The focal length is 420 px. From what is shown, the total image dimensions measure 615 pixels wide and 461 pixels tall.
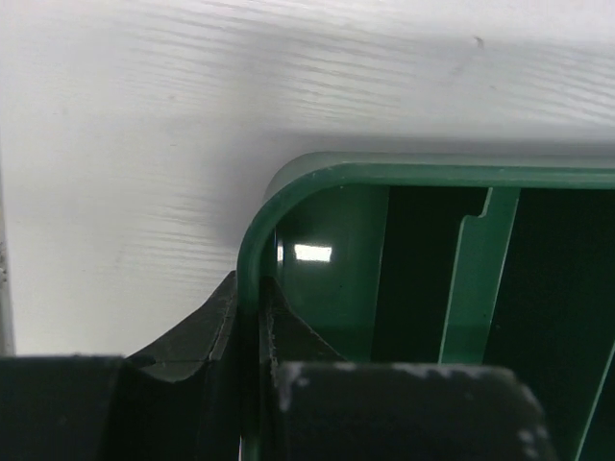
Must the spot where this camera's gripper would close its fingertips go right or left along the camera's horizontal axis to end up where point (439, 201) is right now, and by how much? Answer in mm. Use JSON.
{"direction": "right", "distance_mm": 76}

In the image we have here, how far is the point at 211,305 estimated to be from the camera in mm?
106

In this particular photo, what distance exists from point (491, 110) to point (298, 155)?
0.084 m

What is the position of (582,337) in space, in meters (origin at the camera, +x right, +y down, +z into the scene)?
(0.131, 0.051, 0.210)

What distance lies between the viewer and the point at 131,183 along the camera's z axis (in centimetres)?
17.9

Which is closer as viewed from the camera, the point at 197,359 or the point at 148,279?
the point at 197,359

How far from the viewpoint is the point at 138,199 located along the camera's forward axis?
0.182 m

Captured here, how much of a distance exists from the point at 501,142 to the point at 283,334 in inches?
5.82

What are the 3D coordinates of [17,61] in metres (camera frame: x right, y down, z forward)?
(-0.119, -0.069, 0.159)

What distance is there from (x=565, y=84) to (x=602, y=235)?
0.071 meters

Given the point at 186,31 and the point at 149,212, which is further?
the point at 149,212

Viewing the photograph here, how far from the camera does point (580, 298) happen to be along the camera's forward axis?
21.0 cm

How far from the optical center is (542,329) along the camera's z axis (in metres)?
0.220

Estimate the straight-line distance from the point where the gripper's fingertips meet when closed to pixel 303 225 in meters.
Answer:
0.058

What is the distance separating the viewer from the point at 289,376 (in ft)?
0.108

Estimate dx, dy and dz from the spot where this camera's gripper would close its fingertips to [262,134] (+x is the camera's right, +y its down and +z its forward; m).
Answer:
(0.000, -0.060, 0.030)

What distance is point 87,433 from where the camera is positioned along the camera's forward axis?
2.9 centimetres

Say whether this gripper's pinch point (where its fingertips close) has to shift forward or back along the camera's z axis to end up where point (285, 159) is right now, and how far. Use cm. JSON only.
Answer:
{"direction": "forward", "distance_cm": 3.5}

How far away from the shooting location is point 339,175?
0.352 ft

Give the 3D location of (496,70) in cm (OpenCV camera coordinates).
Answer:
(7.7, -6.6, 17.9)

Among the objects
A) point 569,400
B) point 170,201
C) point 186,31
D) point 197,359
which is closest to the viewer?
point 197,359

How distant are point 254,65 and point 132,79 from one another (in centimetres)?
5.1

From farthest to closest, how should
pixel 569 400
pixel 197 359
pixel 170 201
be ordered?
pixel 569 400
pixel 170 201
pixel 197 359

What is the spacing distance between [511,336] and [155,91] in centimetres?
21.5

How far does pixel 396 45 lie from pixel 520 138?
0.069 metres

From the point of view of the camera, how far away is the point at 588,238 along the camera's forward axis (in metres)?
0.207

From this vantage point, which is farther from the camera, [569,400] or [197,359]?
[569,400]
